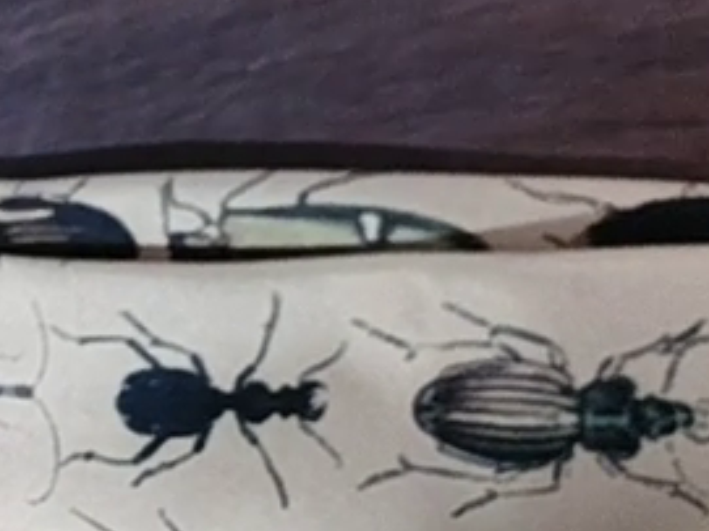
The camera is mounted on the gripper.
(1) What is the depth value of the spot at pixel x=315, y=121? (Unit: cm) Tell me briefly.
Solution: Seen from the camera, the spot at pixel x=315, y=121 lies at a depth of 8.8cm.
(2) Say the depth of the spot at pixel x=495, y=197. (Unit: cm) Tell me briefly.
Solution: The spot at pixel x=495, y=197 has a depth from the camera of 7.9cm.
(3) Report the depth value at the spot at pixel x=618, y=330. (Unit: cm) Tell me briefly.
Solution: The spot at pixel x=618, y=330 is at a depth of 7.0cm.
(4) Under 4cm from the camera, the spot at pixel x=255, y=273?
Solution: no
